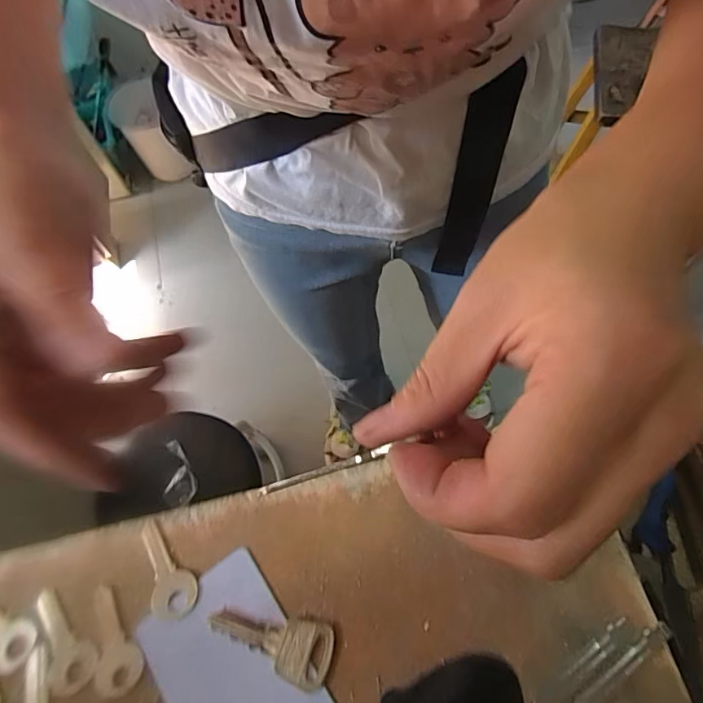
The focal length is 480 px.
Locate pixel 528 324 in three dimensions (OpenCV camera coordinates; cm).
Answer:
(4.1, -0.6, 10.7)

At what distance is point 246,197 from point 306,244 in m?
0.081

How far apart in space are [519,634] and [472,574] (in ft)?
0.092

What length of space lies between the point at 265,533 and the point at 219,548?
21 millimetres

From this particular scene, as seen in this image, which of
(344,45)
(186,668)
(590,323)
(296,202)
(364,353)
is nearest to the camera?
(590,323)

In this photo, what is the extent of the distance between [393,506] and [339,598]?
4.5 centimetres

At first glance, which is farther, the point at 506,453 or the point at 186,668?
the point at 186,668

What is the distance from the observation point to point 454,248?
41.3cm

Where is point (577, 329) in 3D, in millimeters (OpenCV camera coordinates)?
(44, -4, 91)

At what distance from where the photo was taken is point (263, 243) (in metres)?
0.456

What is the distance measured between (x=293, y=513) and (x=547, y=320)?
6.61 inches

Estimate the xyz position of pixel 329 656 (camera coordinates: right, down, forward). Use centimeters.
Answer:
(-0.8, 12.6, 20.4)

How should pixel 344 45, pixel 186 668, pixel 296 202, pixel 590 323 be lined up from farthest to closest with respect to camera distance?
1. pixel 296 202
2. pixel 186 668
3. pixel 344 45
4. pixel 590 323

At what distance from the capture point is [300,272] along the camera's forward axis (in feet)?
1.584

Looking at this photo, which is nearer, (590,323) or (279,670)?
(590,323)

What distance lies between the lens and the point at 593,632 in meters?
0.199

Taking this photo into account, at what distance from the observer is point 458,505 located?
9.8 centimetres

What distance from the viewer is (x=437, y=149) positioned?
32.4 cm

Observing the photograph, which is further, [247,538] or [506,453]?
[247,538]

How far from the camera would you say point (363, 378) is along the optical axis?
31.74 inches

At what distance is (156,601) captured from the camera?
0.710 ft

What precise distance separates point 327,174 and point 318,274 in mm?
157

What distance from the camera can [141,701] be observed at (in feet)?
0.669
